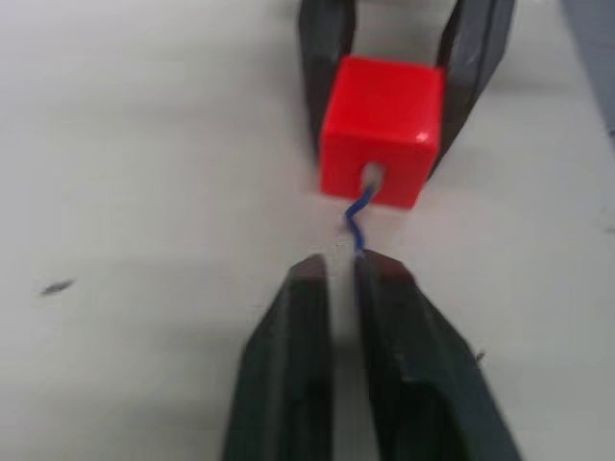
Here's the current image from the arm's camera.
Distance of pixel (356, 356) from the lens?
approx. 89 millimeters
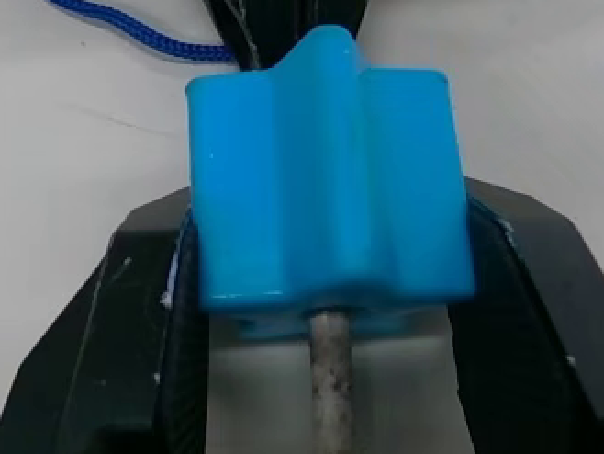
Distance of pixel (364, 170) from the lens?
approx. 74 millimeters
